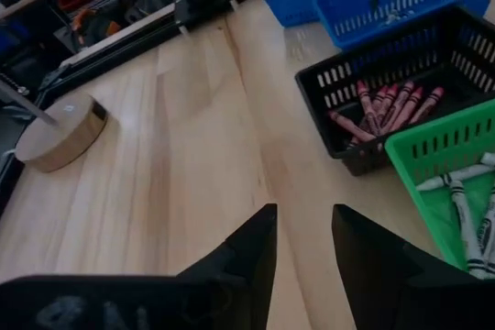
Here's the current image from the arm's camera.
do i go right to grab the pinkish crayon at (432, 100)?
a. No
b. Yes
b. Yes
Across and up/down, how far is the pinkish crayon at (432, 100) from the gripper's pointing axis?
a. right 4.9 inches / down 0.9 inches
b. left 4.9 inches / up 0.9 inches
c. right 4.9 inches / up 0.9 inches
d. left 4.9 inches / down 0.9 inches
c. right 4.9 inches / up 0.9 inches
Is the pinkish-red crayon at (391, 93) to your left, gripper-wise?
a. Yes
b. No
b. No
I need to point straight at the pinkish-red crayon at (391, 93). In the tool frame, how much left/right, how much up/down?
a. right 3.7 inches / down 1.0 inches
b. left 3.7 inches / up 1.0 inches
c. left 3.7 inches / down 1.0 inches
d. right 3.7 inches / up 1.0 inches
d. right 3.7 inches / up 1.0 inches
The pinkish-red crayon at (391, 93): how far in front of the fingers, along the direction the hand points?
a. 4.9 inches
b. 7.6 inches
b. 7.6 inches
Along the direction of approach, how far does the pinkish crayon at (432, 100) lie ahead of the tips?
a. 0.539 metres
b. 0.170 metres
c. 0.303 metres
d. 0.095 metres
b. 0.170 metres
